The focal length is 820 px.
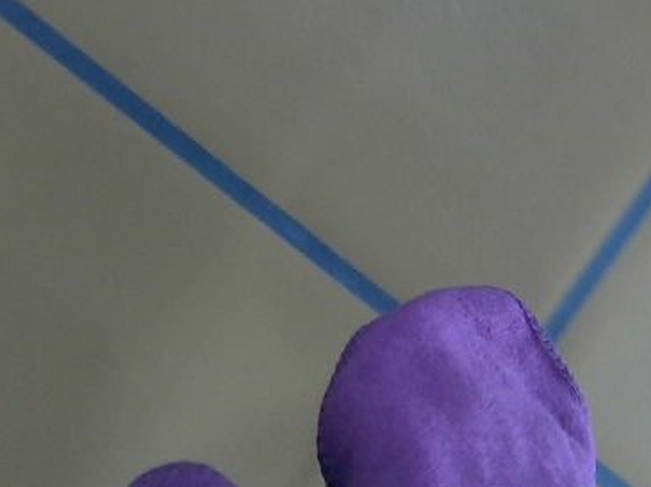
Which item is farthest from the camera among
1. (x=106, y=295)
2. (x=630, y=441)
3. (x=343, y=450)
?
(x=630, y=441)

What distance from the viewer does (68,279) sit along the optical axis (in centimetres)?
36.7

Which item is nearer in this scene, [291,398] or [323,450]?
[323,450]

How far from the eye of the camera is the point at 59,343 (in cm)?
36.4

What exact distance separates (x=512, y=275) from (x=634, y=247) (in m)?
0.063

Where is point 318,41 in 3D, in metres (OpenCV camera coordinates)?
(-0.003, -0.092, 0.387)

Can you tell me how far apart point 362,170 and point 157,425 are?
5.87 inches

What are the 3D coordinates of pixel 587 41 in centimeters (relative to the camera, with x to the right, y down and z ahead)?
(12.6, -9.7, 40.2)

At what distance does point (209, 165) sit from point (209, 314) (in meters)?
0.067

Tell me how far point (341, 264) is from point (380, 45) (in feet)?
0.340

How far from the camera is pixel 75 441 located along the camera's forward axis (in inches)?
14.27

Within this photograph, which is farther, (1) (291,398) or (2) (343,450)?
(1) (291,398)

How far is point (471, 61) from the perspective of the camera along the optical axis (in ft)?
1.296

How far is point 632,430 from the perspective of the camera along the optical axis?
1.291 ft

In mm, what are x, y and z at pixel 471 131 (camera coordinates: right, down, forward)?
(69, -53, 393)

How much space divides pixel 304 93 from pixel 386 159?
0.158 ft

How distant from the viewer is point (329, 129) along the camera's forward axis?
38.5 centimetres

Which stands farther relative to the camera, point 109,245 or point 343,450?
point 109,245

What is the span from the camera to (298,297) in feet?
1.241

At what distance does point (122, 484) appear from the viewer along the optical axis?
0.363 meters

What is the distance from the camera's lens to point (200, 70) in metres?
0.380

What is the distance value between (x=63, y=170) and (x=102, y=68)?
0.048 meters

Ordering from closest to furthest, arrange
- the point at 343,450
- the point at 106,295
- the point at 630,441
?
the point at 343,450 → the point at 106,295 → the point at 630,441
